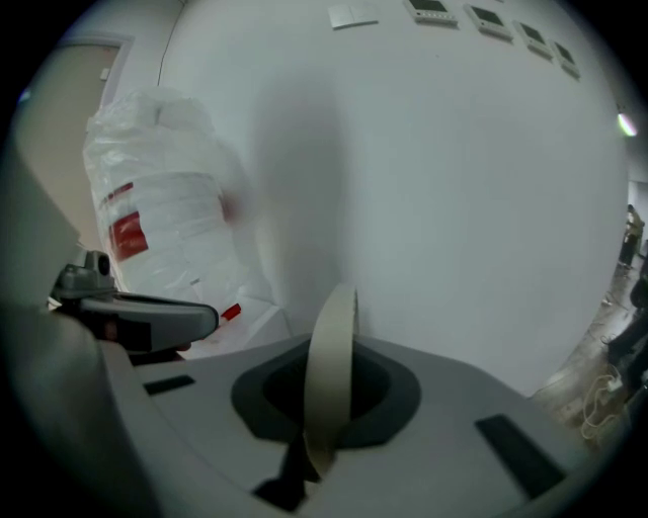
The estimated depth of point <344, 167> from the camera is 0.22 m.
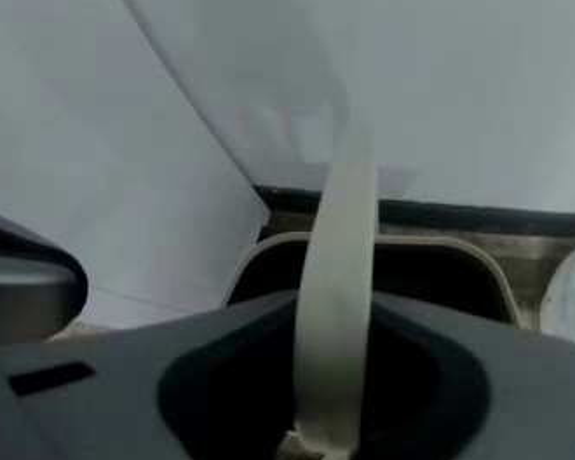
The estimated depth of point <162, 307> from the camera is 0.35 m.
